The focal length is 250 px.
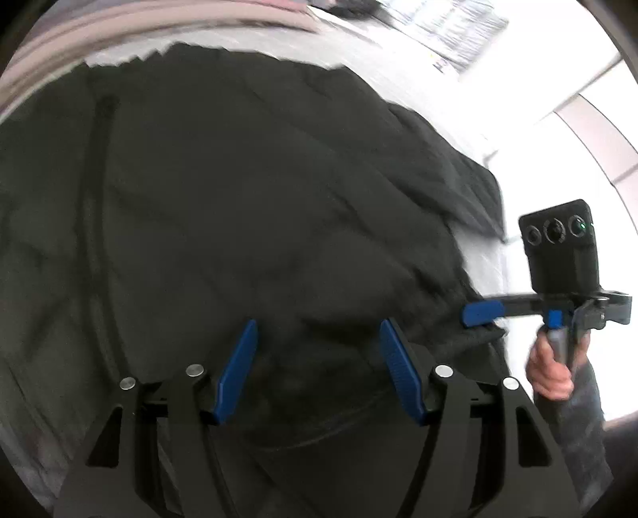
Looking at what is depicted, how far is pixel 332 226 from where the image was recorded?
16.9 cm

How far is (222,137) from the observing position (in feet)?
0.481

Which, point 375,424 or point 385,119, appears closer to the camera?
point 375,424

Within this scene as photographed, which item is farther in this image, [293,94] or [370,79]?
[370,79]

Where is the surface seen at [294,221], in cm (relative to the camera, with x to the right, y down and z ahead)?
(-1.4, -2.6, 15.8)

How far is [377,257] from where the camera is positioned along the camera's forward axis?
0.575 feet

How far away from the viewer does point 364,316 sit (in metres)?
0.157

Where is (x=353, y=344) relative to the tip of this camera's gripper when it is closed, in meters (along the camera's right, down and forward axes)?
(0.023, 0.017, 0.019)

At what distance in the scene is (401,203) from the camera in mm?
205

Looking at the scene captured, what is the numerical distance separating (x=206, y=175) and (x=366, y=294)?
0.428ft

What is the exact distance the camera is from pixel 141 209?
0.118 m

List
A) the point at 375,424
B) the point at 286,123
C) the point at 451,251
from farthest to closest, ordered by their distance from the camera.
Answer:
1. the point at 451,251
2. the point at 286,123
3. the point at 375,424

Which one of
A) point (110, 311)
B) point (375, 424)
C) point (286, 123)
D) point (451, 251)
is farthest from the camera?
point (451, 251)

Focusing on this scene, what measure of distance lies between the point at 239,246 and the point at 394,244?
117mm

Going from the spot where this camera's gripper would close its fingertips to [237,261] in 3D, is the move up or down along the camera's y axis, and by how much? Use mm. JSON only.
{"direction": "up", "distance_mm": 35}

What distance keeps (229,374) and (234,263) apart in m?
0.072

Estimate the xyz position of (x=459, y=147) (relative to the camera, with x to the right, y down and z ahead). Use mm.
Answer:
(354, -287, 495)

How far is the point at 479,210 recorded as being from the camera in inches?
12.03

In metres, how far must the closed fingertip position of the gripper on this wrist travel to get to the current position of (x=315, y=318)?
0.012

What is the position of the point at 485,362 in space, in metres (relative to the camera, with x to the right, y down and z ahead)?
(0.166, 0.099, 0.189)

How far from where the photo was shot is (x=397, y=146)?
0.240 metres

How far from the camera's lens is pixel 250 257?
0.140m

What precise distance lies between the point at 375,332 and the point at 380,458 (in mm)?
94

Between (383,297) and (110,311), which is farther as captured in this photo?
(383,297)

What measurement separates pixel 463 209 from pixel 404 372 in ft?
0.884

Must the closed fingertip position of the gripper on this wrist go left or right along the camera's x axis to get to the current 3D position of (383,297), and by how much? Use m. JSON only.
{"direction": "right", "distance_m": 0.047}

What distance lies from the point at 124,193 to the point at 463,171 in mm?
450
